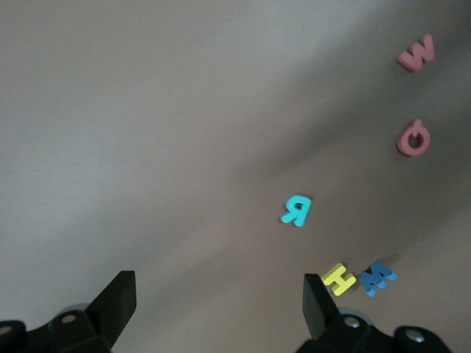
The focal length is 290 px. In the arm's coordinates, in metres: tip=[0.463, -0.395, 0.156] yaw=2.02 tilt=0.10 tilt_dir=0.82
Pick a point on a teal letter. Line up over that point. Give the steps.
Teal letter: at (298, 205)
Spot straight below the gripper: (223, 207)
Error right in the image ≈ 0.086 m
Error up in the image ≈ -0.001 m
Image right, in the arm's axes = (cos(yaw), sin(yaw)) = (cos(2.02), sin(2.02)) = (-0.434, 0.901)
Image up, in the arm's axes = (-sin(yaw), cos(yaw)) = (-0.901, -0.434)
Move = error right × image right + error up × image up = 0.086 × (-0.434, 0.901) + (-0.001) × (-0.901, -0.434) = (-0.036, 0.078) m
New position = tip + move = (0.463, -0.395) + (-0.036, 0.078) = (0.427, -0.317) m
Length of the move = √((-0.036)² + 0.078²) = 0.086 m
Lined up before the move (within 0.02 m)? 0.086 ≥ 0.02, so no
